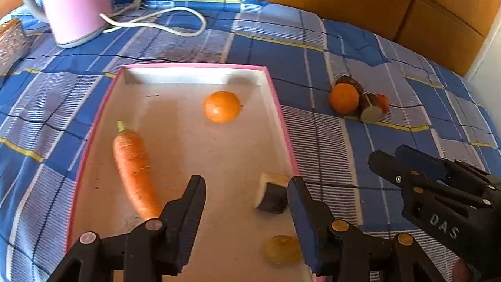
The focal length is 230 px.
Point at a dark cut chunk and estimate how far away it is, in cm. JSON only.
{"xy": [272, 193], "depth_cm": 16.8}
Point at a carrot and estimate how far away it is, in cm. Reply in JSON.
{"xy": [132, 167], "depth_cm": 16.8}
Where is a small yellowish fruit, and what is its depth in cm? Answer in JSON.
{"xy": [283, 250], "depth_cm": 14.6}
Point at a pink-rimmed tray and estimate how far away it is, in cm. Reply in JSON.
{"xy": [281, 119], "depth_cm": 22.6}
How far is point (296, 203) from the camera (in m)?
0.098
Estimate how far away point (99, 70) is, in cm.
28.7
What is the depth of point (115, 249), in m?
0.065
